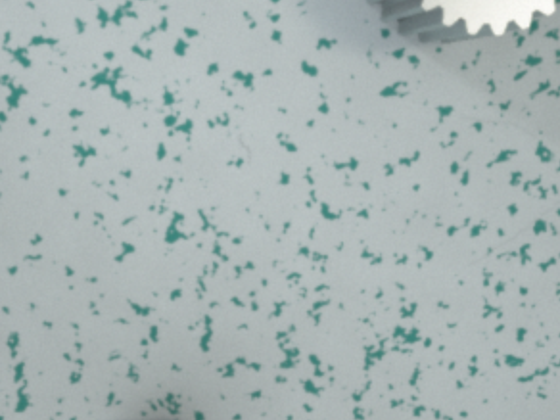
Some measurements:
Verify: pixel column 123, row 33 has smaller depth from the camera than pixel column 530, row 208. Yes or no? Yes.
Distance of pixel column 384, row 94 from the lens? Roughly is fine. 13 centimeters.
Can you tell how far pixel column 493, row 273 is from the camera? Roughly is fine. 14 centimeters.
